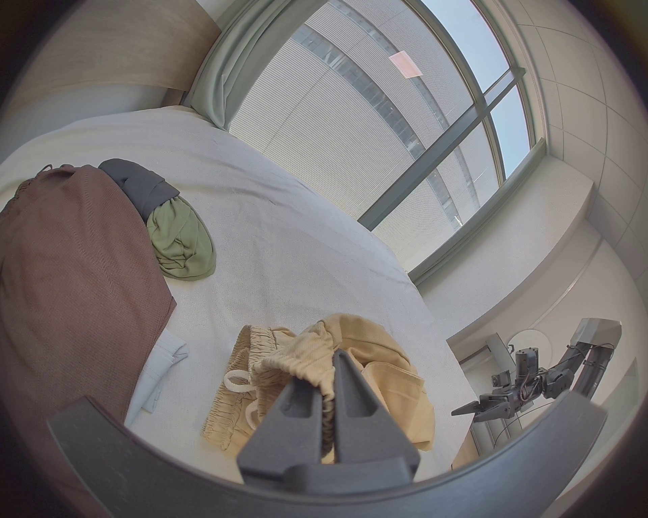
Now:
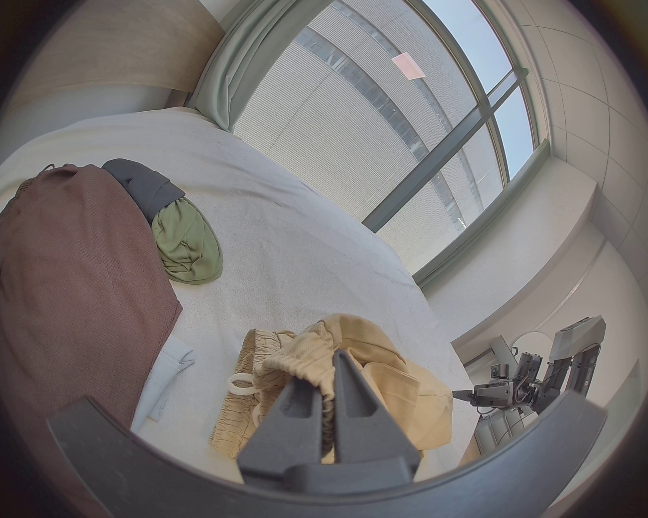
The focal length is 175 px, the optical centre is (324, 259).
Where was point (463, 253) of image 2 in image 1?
[458, 251]
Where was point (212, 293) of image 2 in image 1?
[206, 289]
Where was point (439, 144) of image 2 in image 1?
[436, 142]
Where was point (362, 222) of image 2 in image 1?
[358, 220]
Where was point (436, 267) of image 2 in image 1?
[432, 265]
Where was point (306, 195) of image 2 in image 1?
[301, 193]
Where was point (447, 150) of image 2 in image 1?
[444, 148]
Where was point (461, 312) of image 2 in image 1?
[457, 309]
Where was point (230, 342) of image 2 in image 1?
[222, 337]
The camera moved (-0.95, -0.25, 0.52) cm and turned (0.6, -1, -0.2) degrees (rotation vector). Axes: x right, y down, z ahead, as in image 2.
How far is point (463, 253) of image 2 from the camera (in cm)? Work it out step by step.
In image 1: (458, 251)
Lens distortion: too large to triangulate
Depth ~ 165.8 cm
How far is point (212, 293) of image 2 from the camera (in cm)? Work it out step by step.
In image 1: (206, 289)
Lens distortion: too large to triangulate
Depth ~ 21.3 cm
